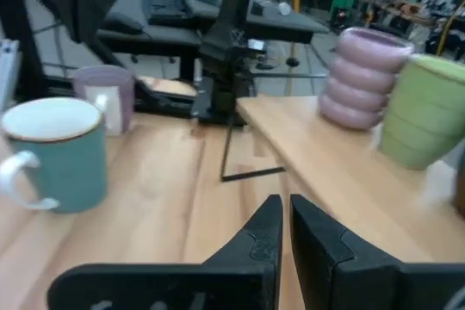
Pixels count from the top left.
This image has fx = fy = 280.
Q1. Determine the length of the teal mug @ 52,128. (Unit: meters)
A1. 0.13

Q2. From the white handle @ 23,159, how far is the teal mug @ 52,128? (Unit: meters)
A2. 0.04

